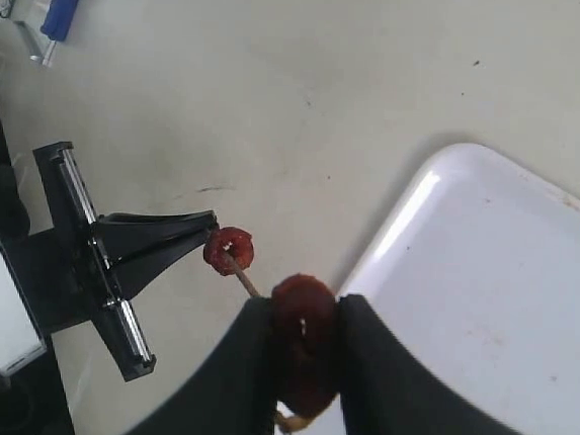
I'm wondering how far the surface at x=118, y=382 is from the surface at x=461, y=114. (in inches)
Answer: The surface at x=461, y=114 and the surface at x=118, y=382 are 17.5 inches apart.
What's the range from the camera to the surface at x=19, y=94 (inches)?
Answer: The surface at x=19, y=94 appears at a camera distance of 48.0 inches.
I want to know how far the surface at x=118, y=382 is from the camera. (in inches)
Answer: The surface at x=118, y=382 lies at roughly 21.4 inches from the camera.
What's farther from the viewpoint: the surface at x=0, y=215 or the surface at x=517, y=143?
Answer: Of the surface at x=0, y=215 and the surface at x=517, y=143, the one sitting further away is the surface at x=0, y=215.
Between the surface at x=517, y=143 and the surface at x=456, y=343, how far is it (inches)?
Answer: Between the surface at x=456, y=343 and the surface at x=517, y=143, the distance is 4.4 inches.
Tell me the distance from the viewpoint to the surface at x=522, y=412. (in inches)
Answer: Seen from the camera, the surface at x=522, y=412 lies at a depth of 9.5 inches.
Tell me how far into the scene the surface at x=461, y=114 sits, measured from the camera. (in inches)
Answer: The range from the camera to the surface at x=461, y=114 is 11.7 inches.
